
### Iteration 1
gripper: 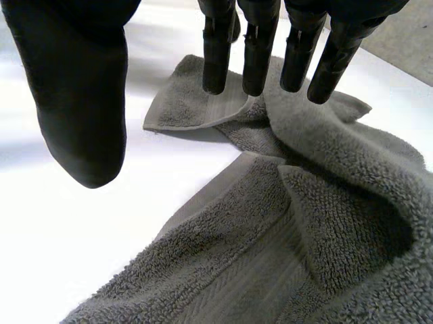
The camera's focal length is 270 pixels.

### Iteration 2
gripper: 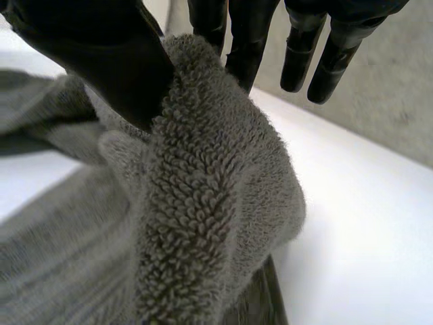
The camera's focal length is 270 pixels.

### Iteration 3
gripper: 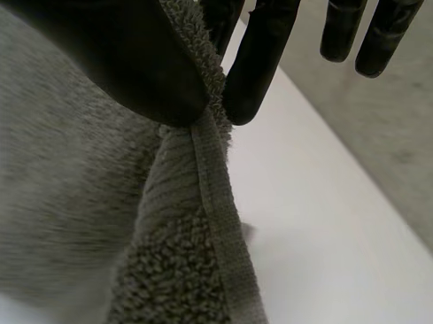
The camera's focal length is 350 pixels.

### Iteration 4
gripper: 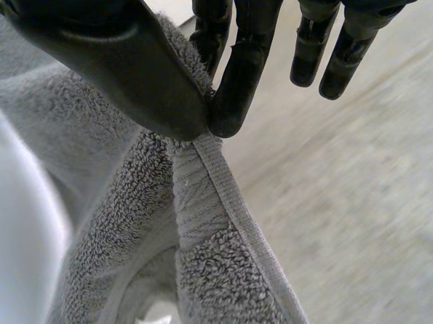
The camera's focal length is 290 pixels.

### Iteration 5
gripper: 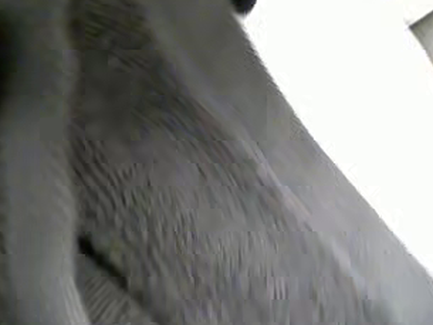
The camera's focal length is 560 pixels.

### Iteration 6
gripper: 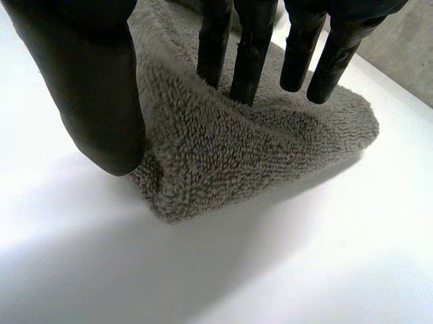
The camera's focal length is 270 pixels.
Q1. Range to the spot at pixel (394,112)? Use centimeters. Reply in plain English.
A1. Somewhere near 47.4 centimetres.

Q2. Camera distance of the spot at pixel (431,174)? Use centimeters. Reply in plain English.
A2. Depth: 37.9 centimetres.

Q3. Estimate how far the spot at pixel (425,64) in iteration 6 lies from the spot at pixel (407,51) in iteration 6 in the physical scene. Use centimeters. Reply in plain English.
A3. Roughly 4.9 centimetres in a straight line.

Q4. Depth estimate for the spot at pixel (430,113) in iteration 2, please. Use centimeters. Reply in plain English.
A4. Its depth is about 52.8 centimetres.

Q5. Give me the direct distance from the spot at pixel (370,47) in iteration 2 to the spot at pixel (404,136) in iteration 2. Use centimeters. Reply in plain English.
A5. About 20.2 centimetres.

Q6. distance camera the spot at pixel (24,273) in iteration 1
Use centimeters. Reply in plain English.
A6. 18.4 centimetres, roughly.

